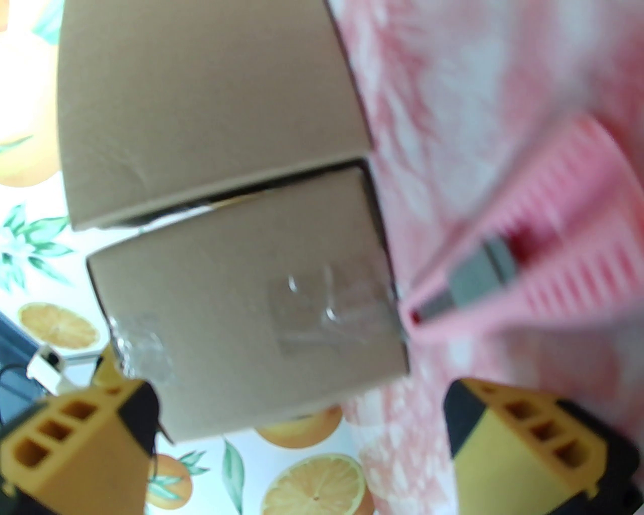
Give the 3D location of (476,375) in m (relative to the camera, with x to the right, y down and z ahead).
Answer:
(0.070, 0.054, 0.112)

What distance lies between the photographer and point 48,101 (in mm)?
360

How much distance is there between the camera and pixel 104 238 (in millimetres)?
601

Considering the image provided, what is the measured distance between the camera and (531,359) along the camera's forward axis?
76 millimetres

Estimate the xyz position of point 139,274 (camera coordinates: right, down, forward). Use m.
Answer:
(-0.086, 0.017, 0.162)

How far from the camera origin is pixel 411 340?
0.178 meters

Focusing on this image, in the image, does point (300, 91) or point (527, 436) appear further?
point (300, 91)

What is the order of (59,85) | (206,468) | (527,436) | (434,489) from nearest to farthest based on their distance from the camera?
(527,436)
(59,85)
(434,489)
(206,468)

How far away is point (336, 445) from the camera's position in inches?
29.13

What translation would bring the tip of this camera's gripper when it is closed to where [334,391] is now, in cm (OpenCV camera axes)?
(1.7, 3.8, 9.1)

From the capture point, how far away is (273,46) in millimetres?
152

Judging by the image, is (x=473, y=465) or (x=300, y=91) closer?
(x=473, y=465)

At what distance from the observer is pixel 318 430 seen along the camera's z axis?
772 millimetres

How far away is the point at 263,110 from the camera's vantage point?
5.84 inches

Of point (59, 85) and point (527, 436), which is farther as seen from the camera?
point (59, 85)

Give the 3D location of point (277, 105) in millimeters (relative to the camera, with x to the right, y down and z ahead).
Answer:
(-11, -65, 149)

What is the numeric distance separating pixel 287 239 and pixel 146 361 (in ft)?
0.349

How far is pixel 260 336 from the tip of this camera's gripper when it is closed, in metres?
0.086

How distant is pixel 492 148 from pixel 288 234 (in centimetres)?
11.2

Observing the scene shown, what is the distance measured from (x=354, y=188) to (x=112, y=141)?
12.7cm

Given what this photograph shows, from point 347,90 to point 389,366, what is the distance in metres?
0.156

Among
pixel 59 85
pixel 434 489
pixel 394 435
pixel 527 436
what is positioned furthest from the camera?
pixel 394 435

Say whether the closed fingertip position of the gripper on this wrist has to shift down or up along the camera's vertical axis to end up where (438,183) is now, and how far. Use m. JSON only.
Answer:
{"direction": "up", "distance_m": 0.070}

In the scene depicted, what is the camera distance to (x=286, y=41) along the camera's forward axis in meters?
0.153

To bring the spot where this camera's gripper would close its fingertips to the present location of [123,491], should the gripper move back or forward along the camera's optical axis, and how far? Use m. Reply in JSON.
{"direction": "back", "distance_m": 0.031}

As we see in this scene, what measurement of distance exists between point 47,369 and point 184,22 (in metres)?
0.360

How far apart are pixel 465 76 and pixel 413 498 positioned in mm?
337
